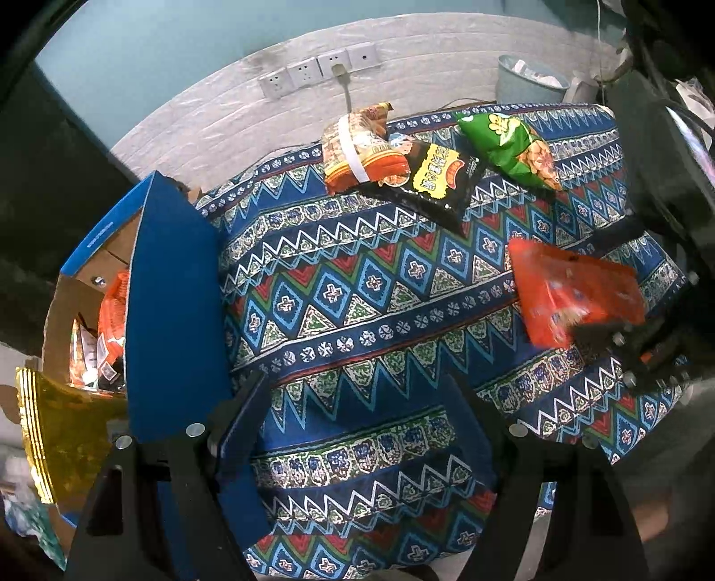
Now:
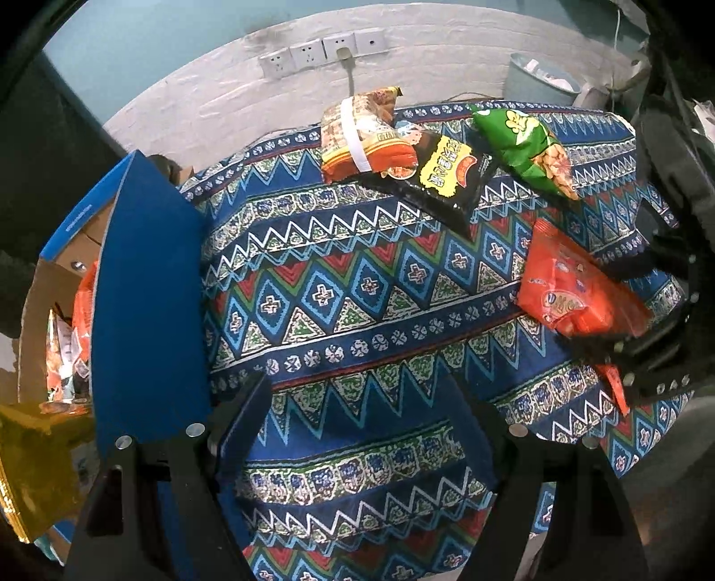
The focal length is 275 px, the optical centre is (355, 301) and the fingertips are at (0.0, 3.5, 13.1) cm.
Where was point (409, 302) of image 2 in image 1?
[410, 295]
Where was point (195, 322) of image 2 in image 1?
[216, 326]
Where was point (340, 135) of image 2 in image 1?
[339, 151]
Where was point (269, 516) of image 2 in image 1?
[288, 503]
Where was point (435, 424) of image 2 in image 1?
[441, 405]
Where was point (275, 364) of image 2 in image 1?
[292, 355]
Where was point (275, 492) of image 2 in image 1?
[293, 477]
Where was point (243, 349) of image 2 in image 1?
[262, 346]
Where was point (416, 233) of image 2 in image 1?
[414, 233]
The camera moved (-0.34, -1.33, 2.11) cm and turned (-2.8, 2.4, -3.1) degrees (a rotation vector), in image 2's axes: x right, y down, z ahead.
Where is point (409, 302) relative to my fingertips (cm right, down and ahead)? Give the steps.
Match in image 1: (410, 295)
Lens distortion: small
With the camera's turn undone = (410, 295) rotated by (2.8, -2.4, 3.1) degrees = (399, 284)
Disparity in y = 284 − 302 = -18 px
Pixels from centre = 284 − 301 = -17 px
Depth = (focal length × move down − pixels from centre × move ahead) ÷ disparity = (275 × (-1.33) − (-17) × 2.11) ÷ (-18) = (-365.75 − (-35.87)) ÷ (-18) = -329.88 ÷ (-18) = 18.3 cm
Right of the camera = (x − centre x) × depth ÷ focal length = (409 − 355) × 18.3 ÷ 275 = 3.6 cm
Down from the camera = (y − centre y) × depth ÷ focal length = (302 − 301) × 18.3 ÷ 275 = 0.1 cm
From the fingertips = (right, down, depth) − fingertips = (3.6, 0.1, 18.3) − (0.0, 3.5, 13.1) = (3.6, -3.4, 5.2) cm
Would closing now pinch that exact spot? no
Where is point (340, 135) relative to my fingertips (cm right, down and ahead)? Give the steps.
Match in image 1: (339, 151)
Lens distortion: too large to triangulate
Depth ≈ 17.8 cm
Right of the camera ≈ -1.2 cm
Down from the camera ≈ -12.3 cm
From the fingertips = (right, down, depth) − fingertips = (-1.2, -12.3, 17.8) − (0.0, 3.5, 13.1) = (-1.2, -15.8, 4.7) cm
Would closing now pinch that exact spot? no
